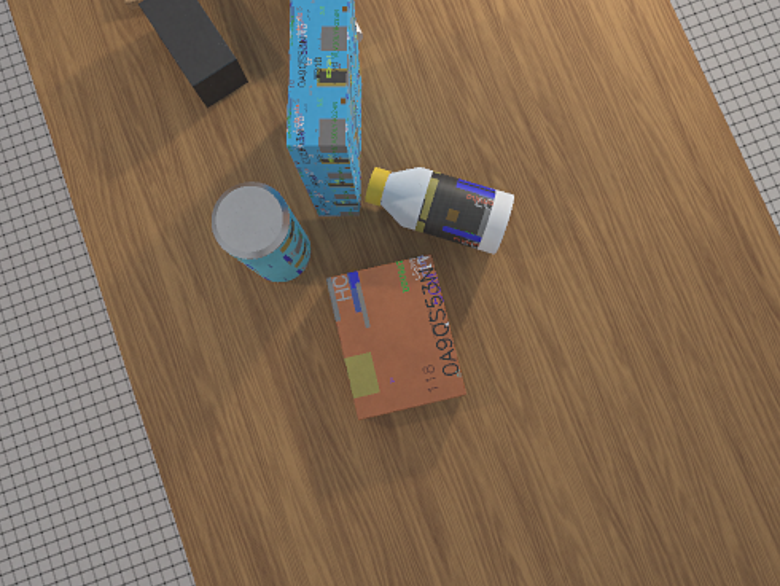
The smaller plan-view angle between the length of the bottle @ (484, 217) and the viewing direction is 73 degrees.
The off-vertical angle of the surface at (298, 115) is 90 degrees.
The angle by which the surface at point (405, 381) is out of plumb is 90 degrees.
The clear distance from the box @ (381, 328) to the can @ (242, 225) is 23 millimeters.
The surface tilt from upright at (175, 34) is 90 degrees.
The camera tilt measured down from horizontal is 84 degrees.
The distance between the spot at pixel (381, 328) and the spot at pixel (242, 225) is 153 millimeters.
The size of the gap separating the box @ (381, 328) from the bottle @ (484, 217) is 15 millimeters.
